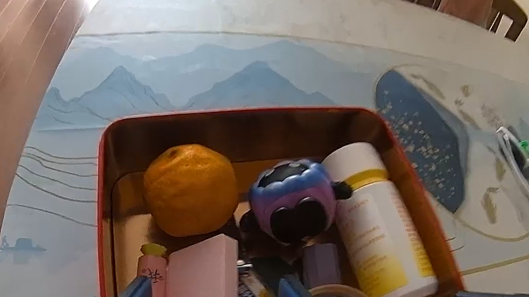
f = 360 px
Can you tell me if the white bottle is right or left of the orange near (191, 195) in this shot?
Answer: right
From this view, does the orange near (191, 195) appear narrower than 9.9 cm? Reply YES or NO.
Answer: YES
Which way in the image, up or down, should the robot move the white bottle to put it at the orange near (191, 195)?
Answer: up
